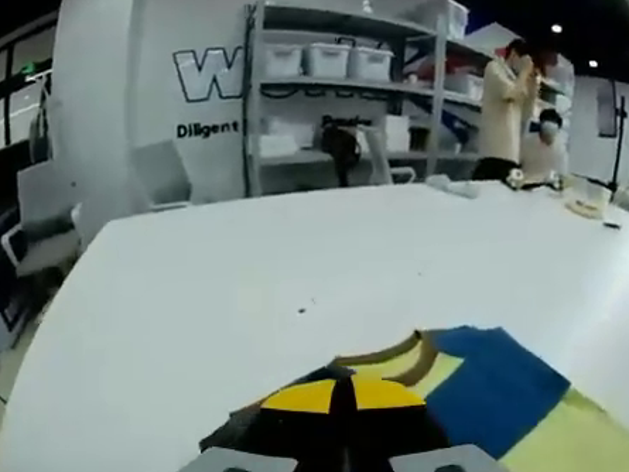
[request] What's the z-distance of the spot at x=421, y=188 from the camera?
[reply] approx. 1078 mm
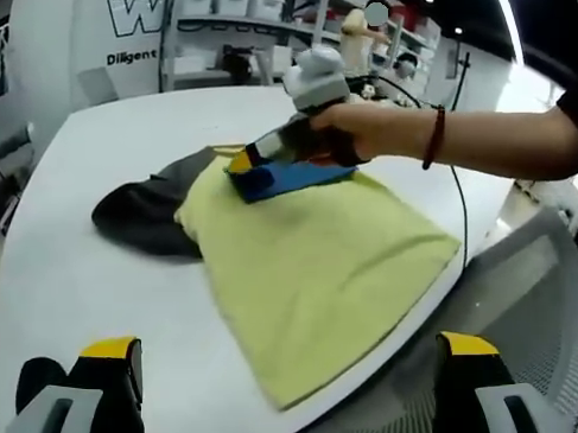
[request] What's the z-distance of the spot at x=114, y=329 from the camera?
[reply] approx. 174 mm
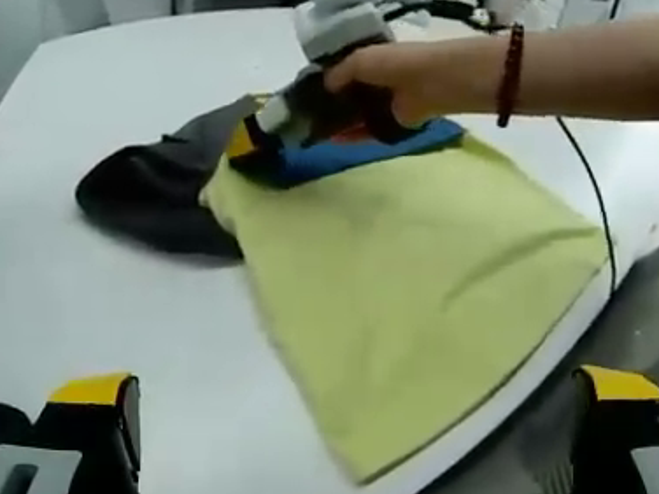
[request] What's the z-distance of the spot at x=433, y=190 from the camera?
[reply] approx. 362 mm
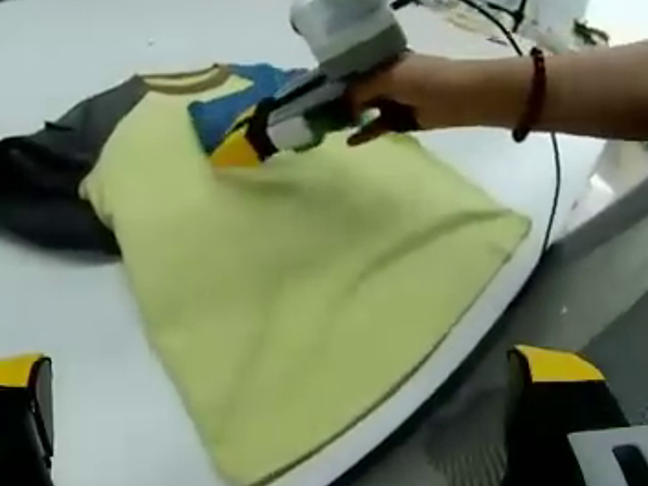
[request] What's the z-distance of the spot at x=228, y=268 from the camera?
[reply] approx. 262 mm
